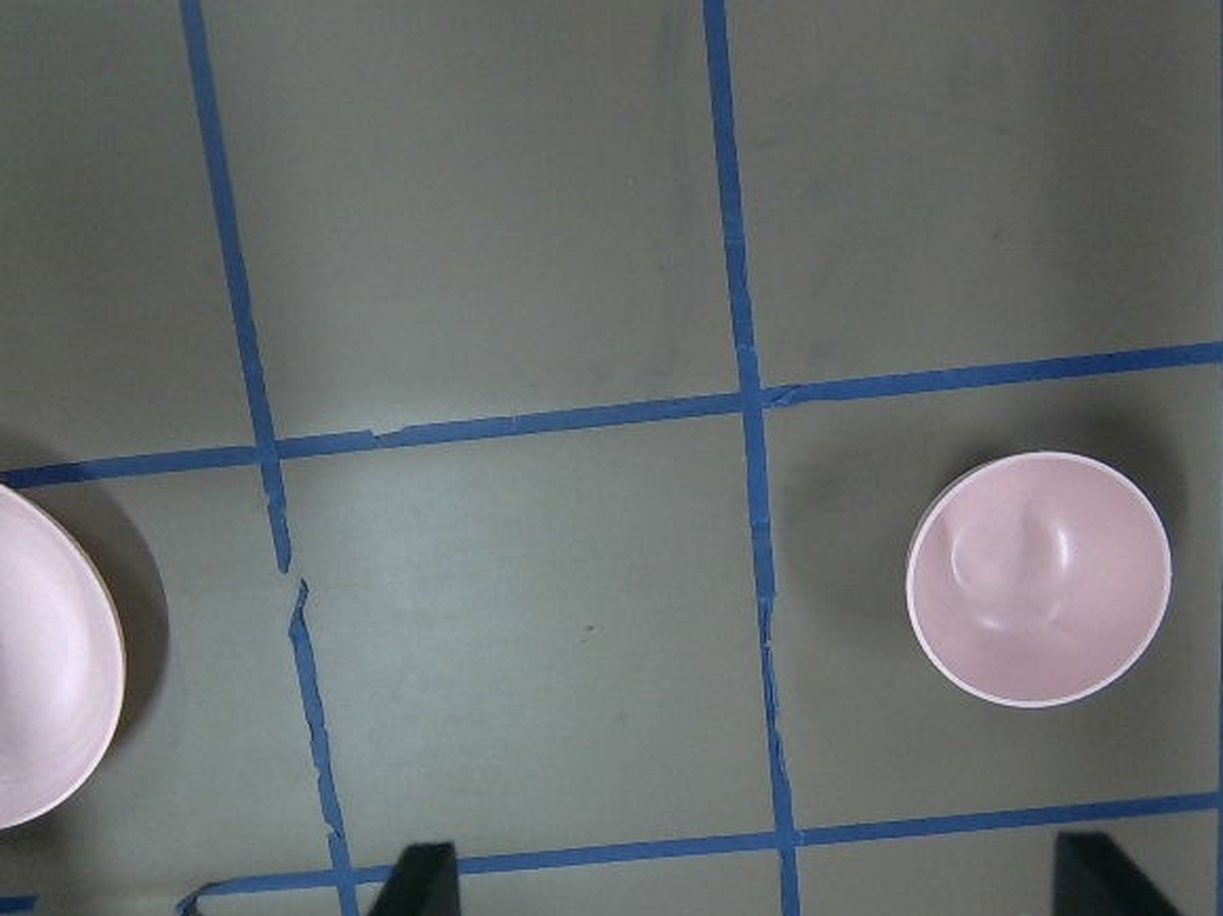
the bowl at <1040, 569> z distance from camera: 49 centimeters
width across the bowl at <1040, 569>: 12 centimeters
